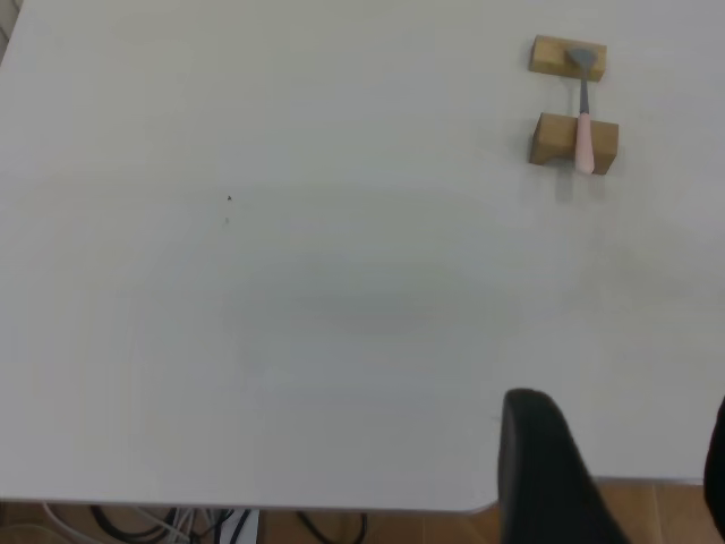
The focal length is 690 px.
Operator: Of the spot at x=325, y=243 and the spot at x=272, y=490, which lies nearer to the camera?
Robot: spot at x=272, y=490
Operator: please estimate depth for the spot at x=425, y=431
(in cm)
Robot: 47.6
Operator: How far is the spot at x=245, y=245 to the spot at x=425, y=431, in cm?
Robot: 19.8
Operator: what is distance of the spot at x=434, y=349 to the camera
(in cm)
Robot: 50.2
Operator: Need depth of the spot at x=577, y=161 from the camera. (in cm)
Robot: 53.9
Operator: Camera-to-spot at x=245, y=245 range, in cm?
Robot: 53.9
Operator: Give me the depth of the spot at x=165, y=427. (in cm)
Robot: 47.7
